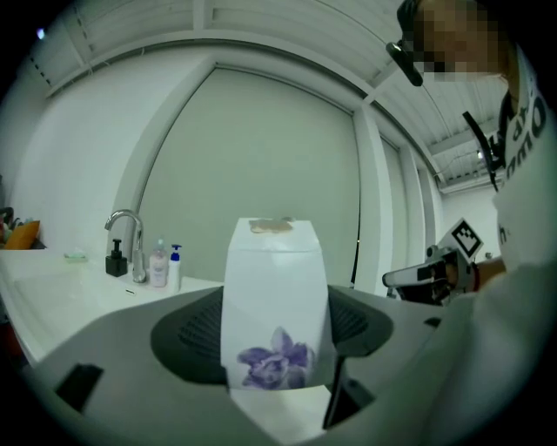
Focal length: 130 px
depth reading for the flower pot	Not found.
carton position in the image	[273, 279]
